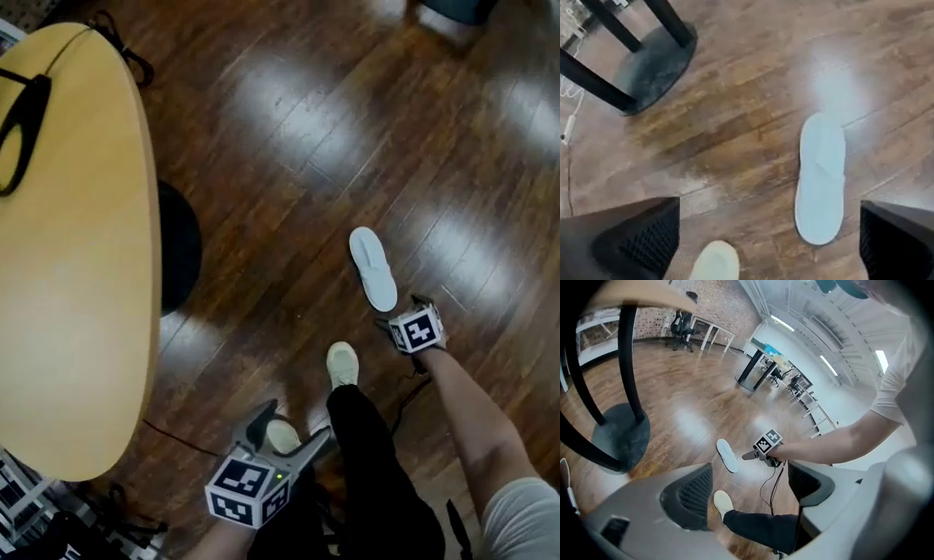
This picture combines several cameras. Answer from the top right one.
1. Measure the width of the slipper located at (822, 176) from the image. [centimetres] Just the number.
10.8
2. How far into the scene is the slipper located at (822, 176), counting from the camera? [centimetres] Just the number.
39.9
